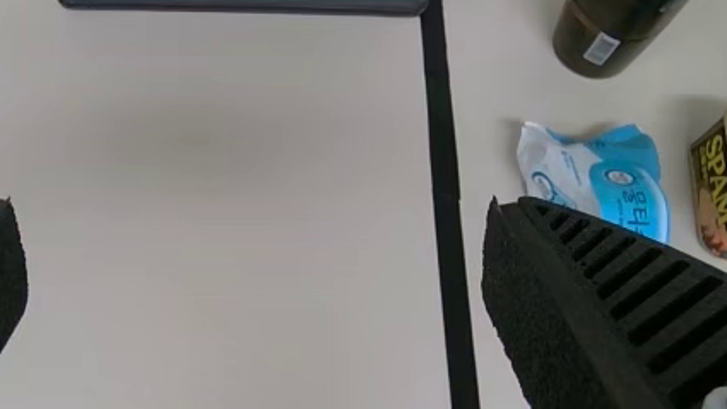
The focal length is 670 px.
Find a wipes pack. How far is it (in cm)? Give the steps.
Location: (602, 177)
Endpoints: (521, 138), (661, 188)
Span in pixels = √((661 - 521)² + (188 - 138)²) = 149 px
Physical span ≈ 9.4 cm
Depth = focal length × physical span / span in pixels = 670 × 9.4 / 149 = 42.3 cm
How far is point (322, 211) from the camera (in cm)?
46.5
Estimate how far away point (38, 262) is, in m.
0.447
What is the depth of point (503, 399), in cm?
41.4
